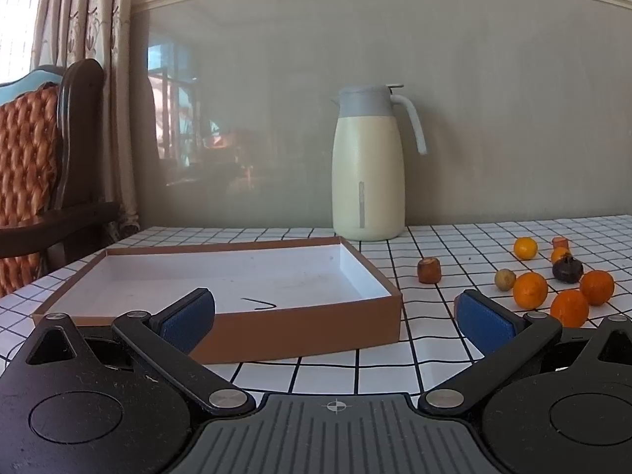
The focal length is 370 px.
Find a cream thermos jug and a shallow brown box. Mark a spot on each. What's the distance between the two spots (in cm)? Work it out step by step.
Cream thermos jug: at (368, 184), depth ≈ 62.0 cm
Shallow brown box: at (346, 313), depth ≈ 29.2 cm
Offset in the image plane ≈ 13.0 cm
Depth offset = 62.0 − 29.2 = 32.8 cm
Distance = √(offset in the image plane² + depth offset²) = √(13.0² + 32.8²) = 35.3 cm
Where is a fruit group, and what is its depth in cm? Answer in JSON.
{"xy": [530, 288], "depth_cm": 33.1}
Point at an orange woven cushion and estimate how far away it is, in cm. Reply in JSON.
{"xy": [25, 132], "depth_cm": 60.9}
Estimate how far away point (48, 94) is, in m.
0.618
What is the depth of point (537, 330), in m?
0.082
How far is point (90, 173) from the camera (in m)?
0.697
